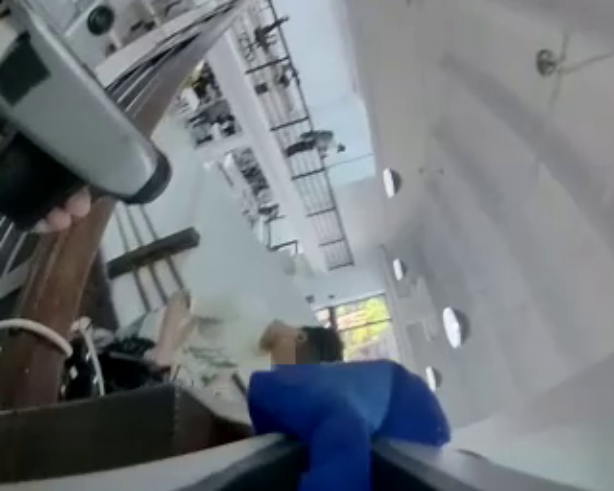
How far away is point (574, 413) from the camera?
33.20 inches

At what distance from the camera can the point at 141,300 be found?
2.496 metres

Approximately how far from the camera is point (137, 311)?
242.3cm

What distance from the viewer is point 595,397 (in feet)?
2.350

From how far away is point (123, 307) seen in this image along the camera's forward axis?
248.5 cm
